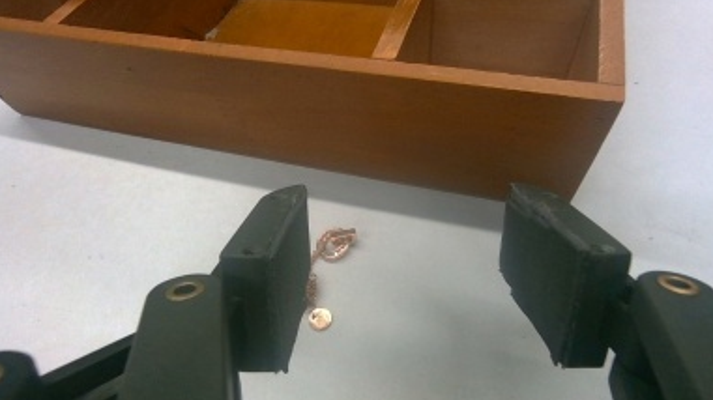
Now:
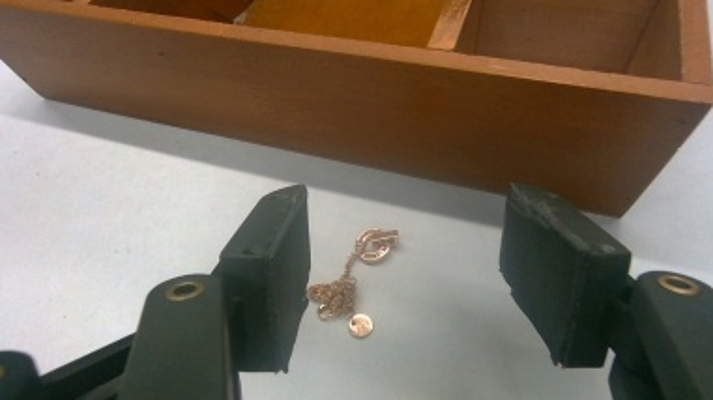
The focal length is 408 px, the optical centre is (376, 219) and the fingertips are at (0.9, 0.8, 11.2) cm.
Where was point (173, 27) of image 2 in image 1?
[138, 43]
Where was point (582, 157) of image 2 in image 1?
[520, 155]
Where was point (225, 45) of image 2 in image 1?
[187, 60]
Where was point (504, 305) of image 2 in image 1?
[475, 301]
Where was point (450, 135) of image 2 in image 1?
[400, 138]
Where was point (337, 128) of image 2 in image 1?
[298, 134]
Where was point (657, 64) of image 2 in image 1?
[586, 68]
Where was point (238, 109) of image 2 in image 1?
[205, 119]
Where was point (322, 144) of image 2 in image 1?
[286, 151]
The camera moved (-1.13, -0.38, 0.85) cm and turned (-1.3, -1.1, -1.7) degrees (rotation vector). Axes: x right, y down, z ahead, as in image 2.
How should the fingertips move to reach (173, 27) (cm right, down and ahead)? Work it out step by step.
In image 1: (138, 43)
Lens distortion: small
Corrected for the turn = (138, 43) rotated by (1.3, 1.1, 1.7) degrees = (151, 27)
Disparity in x = 151 − 173 = -22 px
Pixels from centre = 151 − 376 = -225 px
Depth = (focal length × move right − pixels from centre × move ahead) ÷ disparity = (408 × (-1.13) − (-225) × 0.85) ÷ (-22) = (-461.04 − (-191.25)) ÷ (-22) = -269.79 ÷ (-22) = 12.3 cm
Right of the camera = (x − centre x) × depth ÷ focal length = (173 − 376) × 12.3 ÷ 408 = -6.1 cm
Down from the camera = (y − centre y) × depth ÷ focal length = (27 − 219) × 12.3 ÷ 408 = -5.8 cm
From the fingertips = (right, down, depth) − fingertips = (-6.1, -5.8, 12.3) − (0.9, 0.8, 11.2) = (-7.0, -6.6, 1.1) cm
If I closed now, would that point be between the fingertips? no
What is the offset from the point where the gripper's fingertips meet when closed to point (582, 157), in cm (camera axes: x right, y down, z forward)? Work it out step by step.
In image 1: (520, 155)
Lens distortion: small
Corrected for the turn = (520, 155) rotated by (1.3, 1.1, 1.7) degrees = (531, 149)
Disparity in x = 531 − 582 = -51 px
Pixels from centre = 531 − 376 = 155 px
Depth = (focal length × move right − pixels from centre × move ahead) ÷ disparity = (408 × (-1.13) − 155 × 0.85) ÷ (-51) = (-461.04 − 131.75) ÷ (-51) = -592.79 ÷ (-51) = 11.6 cm
Right of the camera = (x − centre x) × depth ÷ focal length = (582 − 376) × 11.6 ÷ 408 = 5.9 cm
Down from the camera = (y − centre y) × depth ÷ focal length = (157 − 219) × 11.6 ÷ 408 = -1.8 cm
From the fingertips = (right, down, depth) − fingertips = (5.9, -1.8, 11.6) − (0.9, 0.8, 11.2) = (5.0, -2.6, 0.4) cm
If I closed now, would that point be between the fingertips? no
